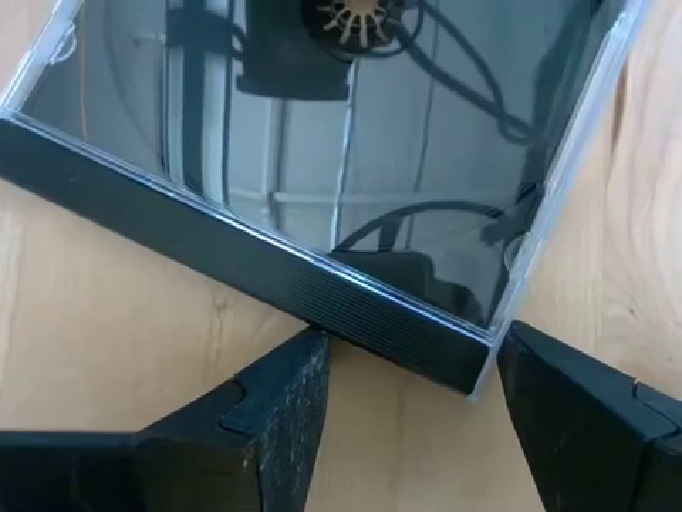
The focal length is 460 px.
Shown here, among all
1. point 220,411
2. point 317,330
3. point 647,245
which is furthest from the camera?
point 647,245

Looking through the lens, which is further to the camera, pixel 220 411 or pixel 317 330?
pixel 317 330

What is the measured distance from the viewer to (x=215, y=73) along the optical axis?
0.371 ft

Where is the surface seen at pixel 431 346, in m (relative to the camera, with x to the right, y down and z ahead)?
(0.021, 0.021, 0.105)

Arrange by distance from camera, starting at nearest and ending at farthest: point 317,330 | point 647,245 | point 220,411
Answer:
point 220,411, point 317,330, point 647,245

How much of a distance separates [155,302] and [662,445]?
0.344ft

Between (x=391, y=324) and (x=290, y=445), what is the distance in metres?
0.040

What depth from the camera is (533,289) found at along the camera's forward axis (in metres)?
0.112

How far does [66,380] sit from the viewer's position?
0.365ft

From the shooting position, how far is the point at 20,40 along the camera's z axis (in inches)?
4.85

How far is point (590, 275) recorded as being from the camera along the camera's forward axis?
115 mm

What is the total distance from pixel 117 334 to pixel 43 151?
1.84 inches

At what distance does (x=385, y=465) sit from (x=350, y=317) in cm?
3.7

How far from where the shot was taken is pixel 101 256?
11.6 centimetres

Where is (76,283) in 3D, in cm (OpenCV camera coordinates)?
(-6.5, 0.7, 11.5)

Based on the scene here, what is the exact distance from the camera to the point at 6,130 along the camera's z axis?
11.1 cm

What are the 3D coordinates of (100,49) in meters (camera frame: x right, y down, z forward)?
(-0.059, -0.051, 0.115)

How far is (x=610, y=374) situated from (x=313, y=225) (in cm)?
6.8

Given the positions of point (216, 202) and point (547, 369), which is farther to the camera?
point (216, 202)

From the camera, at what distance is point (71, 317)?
0.372 feet

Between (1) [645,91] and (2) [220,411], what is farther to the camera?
(1) [645,91]

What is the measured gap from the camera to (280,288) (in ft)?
0.351

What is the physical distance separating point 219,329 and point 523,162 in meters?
0.085
